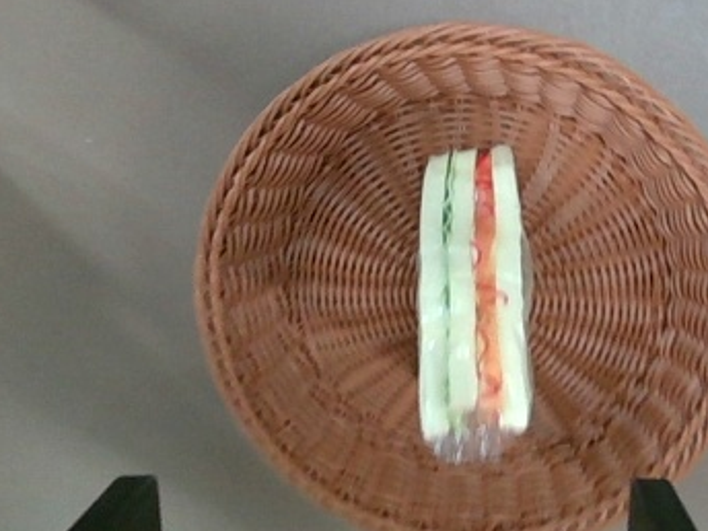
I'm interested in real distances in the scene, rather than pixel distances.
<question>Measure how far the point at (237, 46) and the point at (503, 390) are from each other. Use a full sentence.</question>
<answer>The distance from the point at (237, 46) to the point at (503, 390) is 245 mm.</answer>
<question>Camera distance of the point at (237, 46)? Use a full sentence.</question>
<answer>Looking through the camera, the point at (237, 46) is about 456 mm away.</answer>
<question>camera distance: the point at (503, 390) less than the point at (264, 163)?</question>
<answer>yes</answer>
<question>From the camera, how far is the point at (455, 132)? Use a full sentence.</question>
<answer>From the viewpoint of this photo, the point at (455, 132) is 426 mm away.</answer>
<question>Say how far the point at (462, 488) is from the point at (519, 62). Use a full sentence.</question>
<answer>The Euclidean distance from the point at (462, 488) to the point at (519, 62) measures 253 mm.</answer>
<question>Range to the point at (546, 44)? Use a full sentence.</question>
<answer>In camera coordinates, the point at (546, 44) has a depth of 364 mm.</answer>
